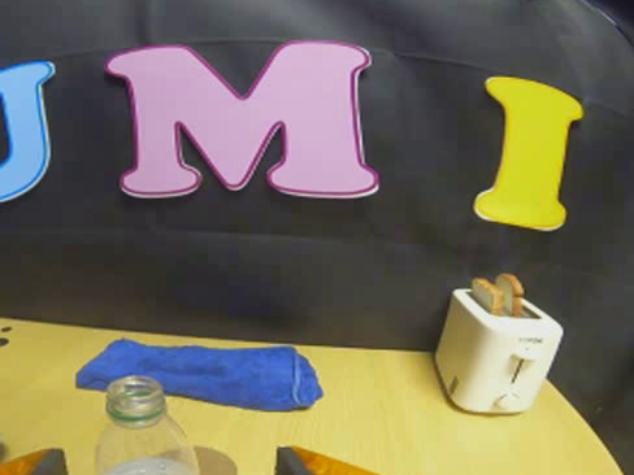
Prompt: Report the depth value at the surface at 51,75.
Response: 49.5 cm.

Prompt: Can you estimate how far the surface at 108,116 is from the surface at 325,77?
Response: 32.2 cm.

Prompt: At what distance from the camera does the surface at 164,269 appear?
Response: 61.9 cm.

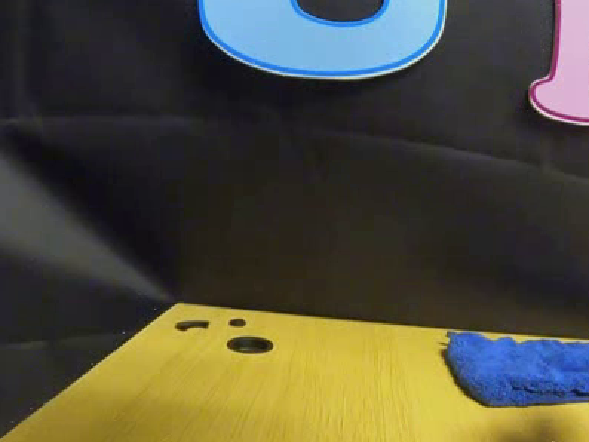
Prompt: Report the depth value at the surface at 196,356.
Response: 49.9 cm.

Prompt: Can you estimate how far the surface at 196,356 is from the surface at 288,184?
Response: 25.6 cm.

Prompt: At what distance from the camera does the surface at 146,17 appear?
Response: 51.7 cm.

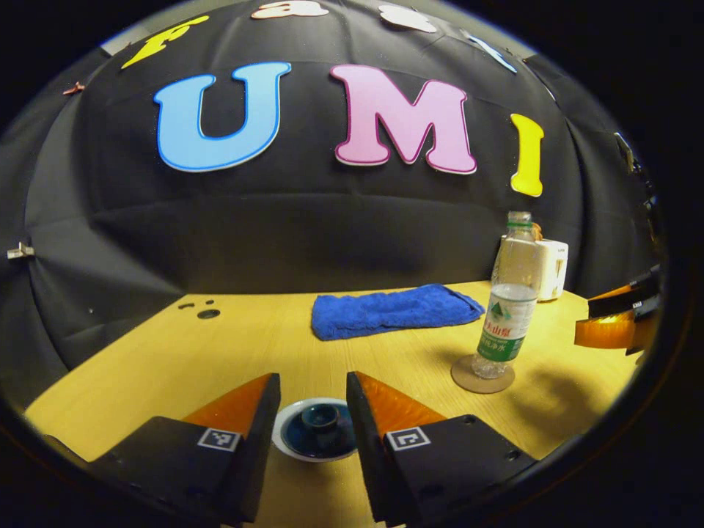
Prompt: Report the depth value at the surface at 447,407.
Response: 19.6 cm.

Prompt: Can you estimate how far the surface at 173,265 is from the surface at 179,334?
Response: 23.6 cm.

Prompt: At what distance from the camera does the surface at 486,367 appear?
Response: 22.3 cm.

